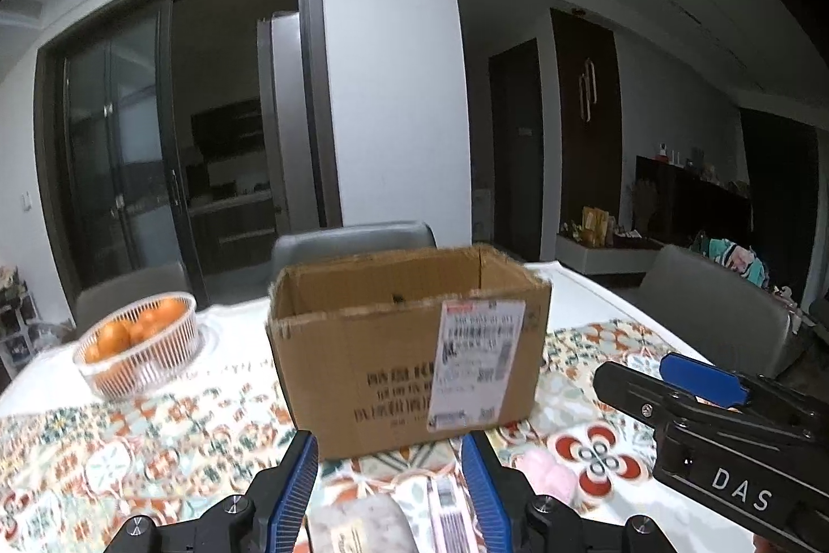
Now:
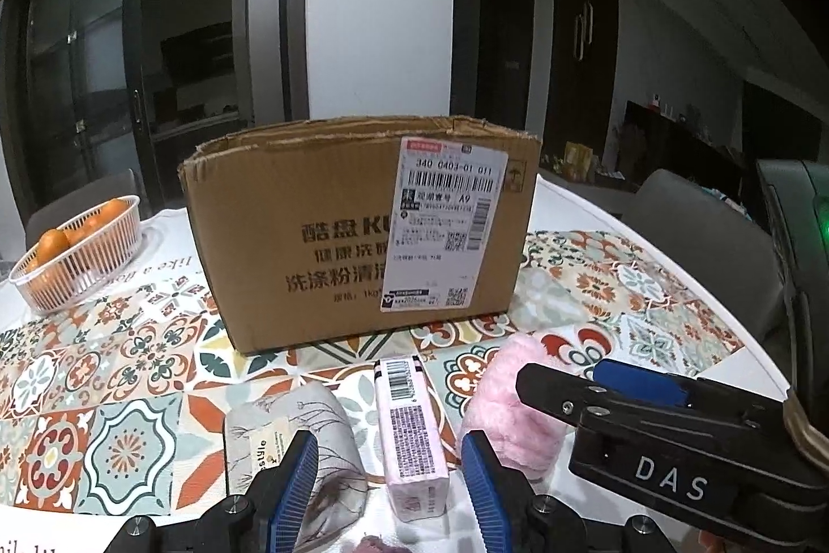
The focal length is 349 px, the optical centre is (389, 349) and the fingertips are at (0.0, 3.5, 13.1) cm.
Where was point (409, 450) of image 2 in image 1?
[453, 542]
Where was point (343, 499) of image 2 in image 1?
out of view
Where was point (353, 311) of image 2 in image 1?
[405, 431]
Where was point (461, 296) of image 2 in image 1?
[490, 413]
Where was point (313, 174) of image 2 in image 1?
[375, 337]
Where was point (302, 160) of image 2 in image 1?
[367, 327]
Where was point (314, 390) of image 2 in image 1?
[380, 498]
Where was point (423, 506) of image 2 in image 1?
out of view
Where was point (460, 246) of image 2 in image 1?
[489, 378]
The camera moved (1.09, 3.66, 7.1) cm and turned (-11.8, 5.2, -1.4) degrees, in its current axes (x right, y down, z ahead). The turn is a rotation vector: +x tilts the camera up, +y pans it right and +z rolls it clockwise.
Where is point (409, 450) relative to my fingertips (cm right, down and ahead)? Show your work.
Match in image 1: (453, 542)
Lens distortion: too large to triangulate
Estimated depth ≈ 14.3 cm
Right of the camera = (x − centre x) × depth ÷ focal length = (409 − 389) × 14.3 ÷ 349 = 0.8 cm
Down from the camera = (y − centre y) × depth ÷ focal length = (450 − 349) × 14.3 ÷ 349 = 4.1 cm
From the fingertips = (right, down, depth) − fingertips = (0.8, 4.1, 14.3) − (0.0, 3.5, 13.1) = (0.8, 0.6, 1.2) cm
If I closed now, would that point be between the fingertips? maybe
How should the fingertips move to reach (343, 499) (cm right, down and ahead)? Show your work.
Match in image 1: out of view, so can't triangulate
Estimated depth ≈ 16.3 cm
Right of the camera ≈ -2.3 cm
Down from the camera ≈ 7.5 cm
From the fingertips = (right, down, depth) − fingertips = (-2.3, 7.5, 16.3) − (0.0, 3.5, 13.1) = (-2.3, 4.0, 3.2) cm
If I closed now, would that point be between the fingertips? no
